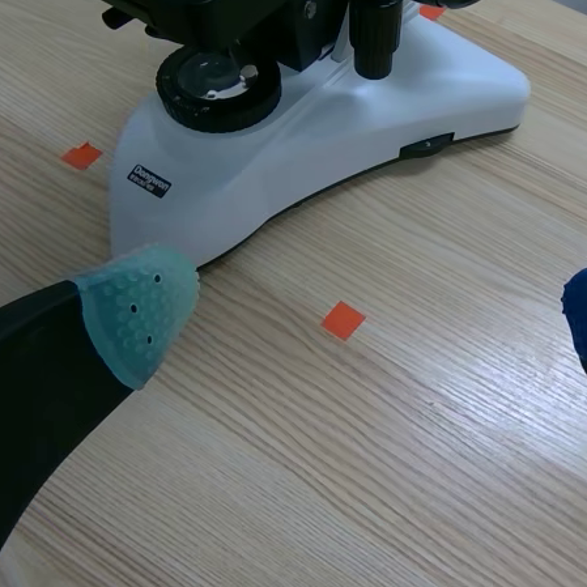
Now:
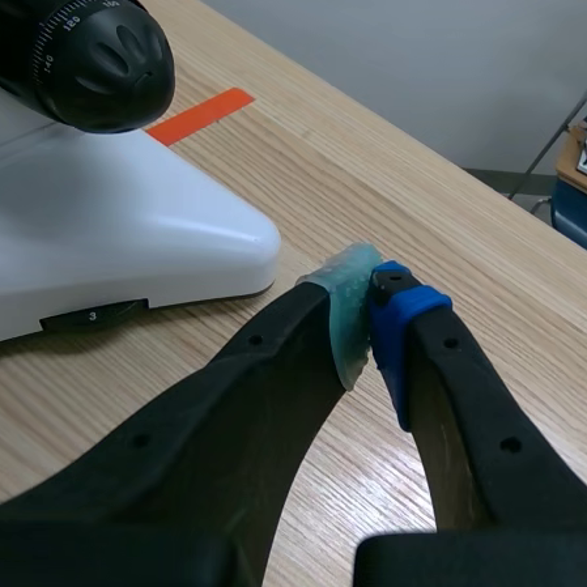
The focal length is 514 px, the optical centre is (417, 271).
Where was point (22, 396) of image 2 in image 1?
[396, 199]
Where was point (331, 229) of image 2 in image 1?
[542, 86]
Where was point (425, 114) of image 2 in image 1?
hidden
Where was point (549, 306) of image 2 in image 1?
out of view
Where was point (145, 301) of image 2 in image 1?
[452, 134]
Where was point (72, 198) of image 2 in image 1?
[413, 65]
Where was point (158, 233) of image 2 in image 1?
[463, 84]
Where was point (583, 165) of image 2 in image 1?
out of view
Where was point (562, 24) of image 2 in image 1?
out of view
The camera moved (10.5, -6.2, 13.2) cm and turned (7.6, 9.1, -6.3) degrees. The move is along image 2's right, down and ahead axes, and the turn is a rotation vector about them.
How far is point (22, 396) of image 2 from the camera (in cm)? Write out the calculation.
Same point in image 1: (396, 199)
Lens distortion: too large to triangulate
Estimated depth ≈ 22.2 cm
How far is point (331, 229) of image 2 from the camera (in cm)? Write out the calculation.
Same point in image 1: (542, 86)
Lens distortion: small
Corrected for the turn = (542, 86) rotated by (-7.6, -9.1, 6.3) degrees = (470, 173)
Disparity in x = 470 - 331 = 139 px
Pixels from centre = 470 - 417 = 53 px
Depth = (focal length · move right - pixels from centre · move ahead) / disparity = (514 · 10.5 - 53 · 13.2) / 139 = (5397 - 699.6) / 139 = 4697.4 / 139 = 33.8 cm
